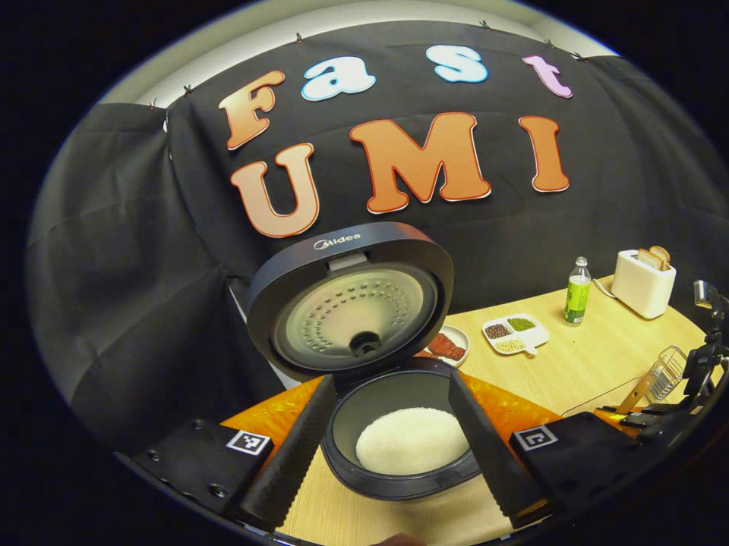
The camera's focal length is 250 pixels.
Q1. depth check: the spot at (x=231, y=391) beyond the spot at (x=314, y=370)? (yes/no)
A1. Yes

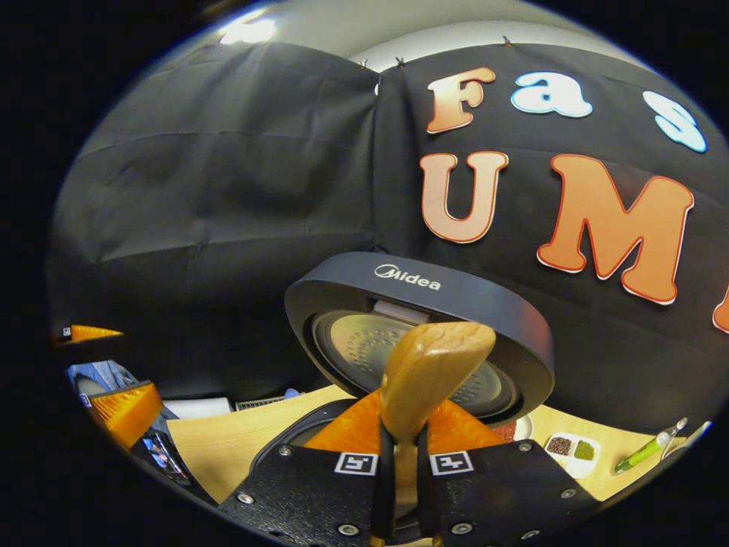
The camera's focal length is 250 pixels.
Q2. depth check: the spot at (x=302, y=220) beyond the spot at (x=462, y=155)? (yes/no)
A2. Yes

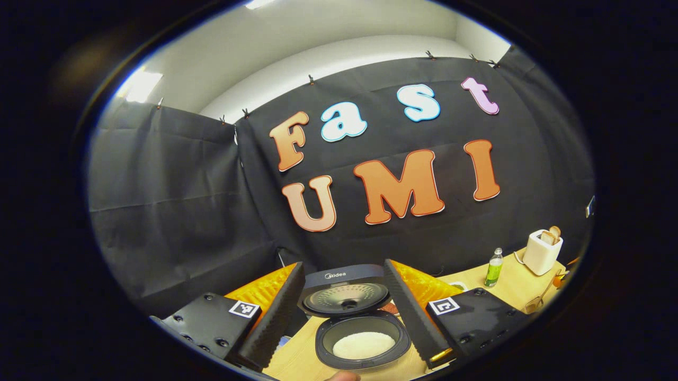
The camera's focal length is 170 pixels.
Q3. depth check: the spot at (x=223, y=132) beyond the spot at (x=432, y=93)? (yes/no)
A3. Yes

